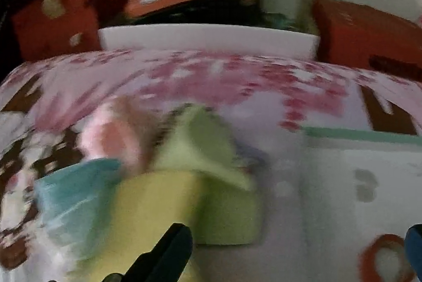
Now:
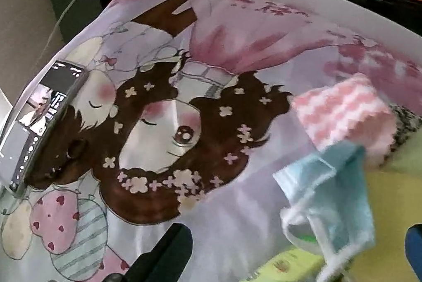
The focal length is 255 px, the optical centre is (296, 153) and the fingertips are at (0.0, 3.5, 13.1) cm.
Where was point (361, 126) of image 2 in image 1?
[104, 141]
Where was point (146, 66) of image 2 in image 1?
[7, 148]
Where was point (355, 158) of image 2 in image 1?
[97, 172]
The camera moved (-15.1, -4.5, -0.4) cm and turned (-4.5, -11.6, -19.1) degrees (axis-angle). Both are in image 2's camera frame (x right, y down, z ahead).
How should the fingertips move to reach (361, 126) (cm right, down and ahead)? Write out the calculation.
Match in image 1: (104, 141)
Lens distortion: too large to triangulate
Estimated depth ≈ 18.4 cm
Right of the camera = (x - centre x) × depth / focal length = (361 - 296) × 18.4 / 255 = 4.7 cm
Down from the camera = (y - centre y) × depth / focal length = (126 - 153) × 18.4 / 255 = -1.9 cm
Offset = (right, down, depth) - fingertips = (4.7, -1.9, 18.4) - (0.0, 3.5, 13.1) = (4.7, -5.4, 5.3) cm
Would closing now pinch that exact spot? no
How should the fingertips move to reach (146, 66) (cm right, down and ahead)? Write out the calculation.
Match in image 1: (7, 148)
Lens distortion: too large to triangulate
Estimated depth ≈ 23.2 cm
Right of the camera ≈ -16.5 cm
Down from the camera ≈ -9.5 cm
Offset = (right, down, depth) - fingertips = (-16.5, -9.5, 23.2) - (0.0, 3.5, 13.1) = (-16.5, -13.0, 10.1) cm
Would closing now pinch that exact spot? no
